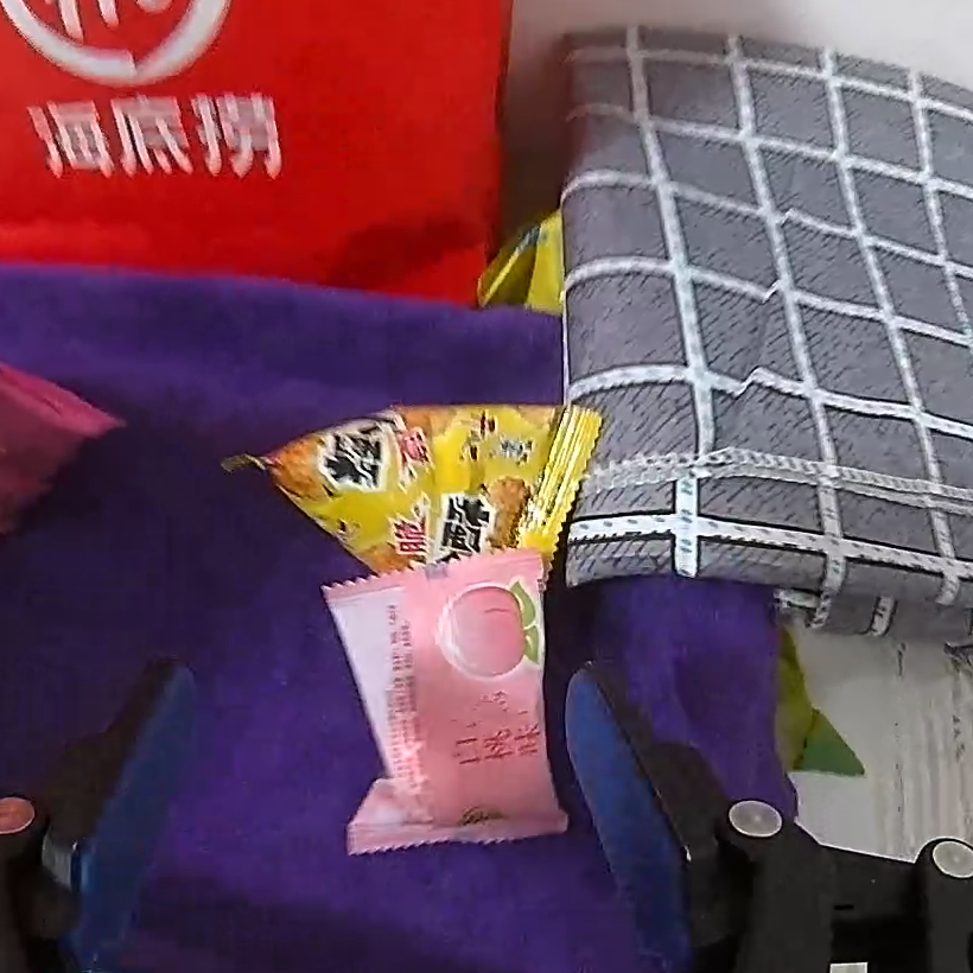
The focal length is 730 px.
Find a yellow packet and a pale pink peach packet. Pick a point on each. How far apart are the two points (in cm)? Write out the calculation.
Yellow packet: pixel (439, 485), depth ≈ 18.3 cm
Pale pink peach packet: pixel (451, 699), depth ≈ 16.8 cm
Gap across the image ≈ 5.1 cm
Depth gap = 18.3 - 16.8 = 1.5 cm
Distance = √(gap across the image² + depth gap²) = √(5.1² + 1.5²) = 5.3 cm
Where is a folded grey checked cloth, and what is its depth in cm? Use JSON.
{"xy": [902, 343], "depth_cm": 19.3}
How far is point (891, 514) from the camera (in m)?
0.17
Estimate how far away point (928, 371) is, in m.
0.19
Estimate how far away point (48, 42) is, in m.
0.18
